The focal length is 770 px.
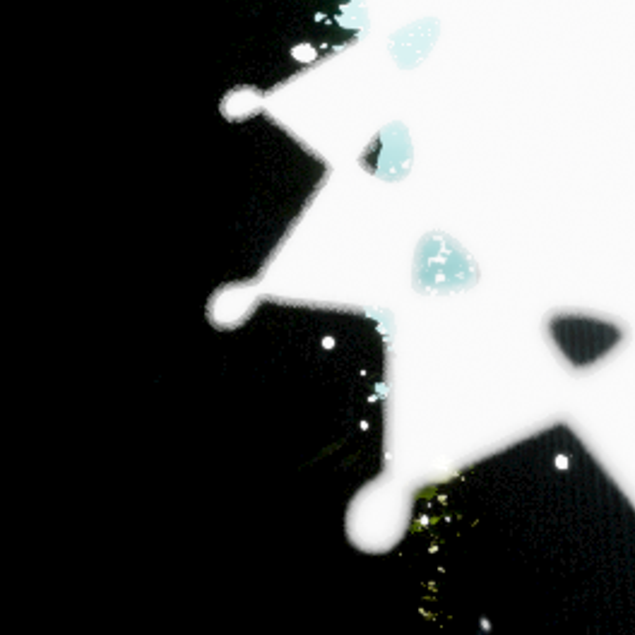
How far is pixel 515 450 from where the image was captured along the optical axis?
9.54m

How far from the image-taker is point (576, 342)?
328 inches

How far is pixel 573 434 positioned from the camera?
8.15 meters

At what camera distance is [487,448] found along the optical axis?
11.0m

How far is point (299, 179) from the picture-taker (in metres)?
4.53

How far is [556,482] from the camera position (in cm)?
837
